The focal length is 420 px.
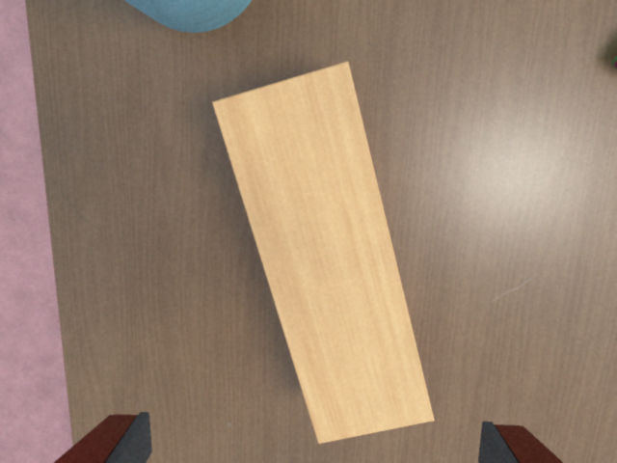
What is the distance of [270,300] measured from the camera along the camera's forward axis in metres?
0.24

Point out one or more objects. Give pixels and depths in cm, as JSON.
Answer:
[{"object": "block", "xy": [327, 251], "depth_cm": 18.9}]

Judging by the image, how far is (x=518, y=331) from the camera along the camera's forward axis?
0.24 metres

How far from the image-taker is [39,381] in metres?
1.09

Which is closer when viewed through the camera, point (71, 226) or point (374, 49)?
point (374, 49)

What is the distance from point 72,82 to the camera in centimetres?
22.2

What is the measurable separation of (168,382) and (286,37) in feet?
0.70

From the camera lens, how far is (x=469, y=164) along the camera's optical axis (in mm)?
221

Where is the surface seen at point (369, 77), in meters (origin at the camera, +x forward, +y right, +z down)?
(0.214, 0.031, -0.078)

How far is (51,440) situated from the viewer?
1131mm

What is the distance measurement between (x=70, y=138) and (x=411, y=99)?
184 millimetres

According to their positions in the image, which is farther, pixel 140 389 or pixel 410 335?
pixel 140 389

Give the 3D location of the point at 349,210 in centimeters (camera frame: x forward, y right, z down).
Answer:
(18.4, 1.8, -0.9)

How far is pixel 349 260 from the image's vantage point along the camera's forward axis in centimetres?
19.0

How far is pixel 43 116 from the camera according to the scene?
8.92 inches

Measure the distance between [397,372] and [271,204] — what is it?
0.10 metres

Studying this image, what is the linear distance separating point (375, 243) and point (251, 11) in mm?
132

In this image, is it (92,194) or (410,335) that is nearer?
(410,335)
